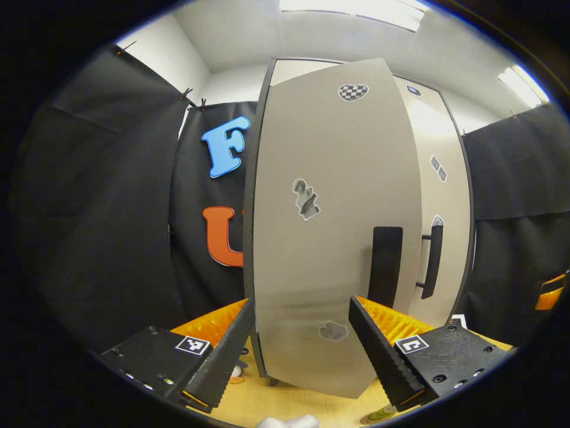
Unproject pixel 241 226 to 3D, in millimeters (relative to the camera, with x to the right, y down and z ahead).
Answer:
(-219, 68, 930)

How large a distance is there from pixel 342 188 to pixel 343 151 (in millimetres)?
60

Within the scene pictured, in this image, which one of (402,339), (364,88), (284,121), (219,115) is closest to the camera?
(402,339)

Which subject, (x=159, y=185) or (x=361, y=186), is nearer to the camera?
(x=361, y=186)

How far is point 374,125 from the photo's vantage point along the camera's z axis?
0.217m

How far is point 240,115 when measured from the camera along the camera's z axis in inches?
36.58

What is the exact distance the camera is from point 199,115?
3.021 ft

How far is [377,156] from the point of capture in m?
0.217

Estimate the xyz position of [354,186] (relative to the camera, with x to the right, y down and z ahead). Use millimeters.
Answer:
(91, -41, 235)

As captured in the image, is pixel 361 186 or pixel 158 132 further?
pixel 158 132

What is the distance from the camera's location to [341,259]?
0.242m

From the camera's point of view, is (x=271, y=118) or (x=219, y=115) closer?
(x=271, y=118)

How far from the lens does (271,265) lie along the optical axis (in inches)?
12.09

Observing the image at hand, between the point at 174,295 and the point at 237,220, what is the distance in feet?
1.929

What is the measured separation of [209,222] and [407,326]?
95.4cm

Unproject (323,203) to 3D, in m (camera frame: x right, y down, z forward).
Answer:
(0.053, -0.018, 0.260)

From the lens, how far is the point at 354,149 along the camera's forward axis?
0.236 metres

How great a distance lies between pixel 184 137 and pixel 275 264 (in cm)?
100.2

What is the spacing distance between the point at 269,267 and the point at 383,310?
22.3cm

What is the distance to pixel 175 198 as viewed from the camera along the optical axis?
0.891m

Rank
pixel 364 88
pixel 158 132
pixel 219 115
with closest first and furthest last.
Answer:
pixel 364 88, pixel 158 132, pixel 219 115

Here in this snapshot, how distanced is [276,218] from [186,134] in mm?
965

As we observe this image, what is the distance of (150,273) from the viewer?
2.180ft
